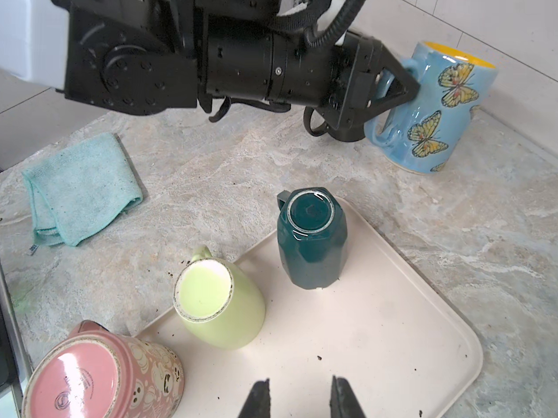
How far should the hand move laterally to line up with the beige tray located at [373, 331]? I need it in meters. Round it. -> 0.09 m to the right
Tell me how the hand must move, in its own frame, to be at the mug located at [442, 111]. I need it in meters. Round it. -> 0.15 m to the right, 0.05 m up and 0.25 m forward
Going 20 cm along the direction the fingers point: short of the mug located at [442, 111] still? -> Yes
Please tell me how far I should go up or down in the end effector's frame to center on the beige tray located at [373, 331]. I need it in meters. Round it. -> 0.17 m down
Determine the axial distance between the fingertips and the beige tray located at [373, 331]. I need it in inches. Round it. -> 8 in
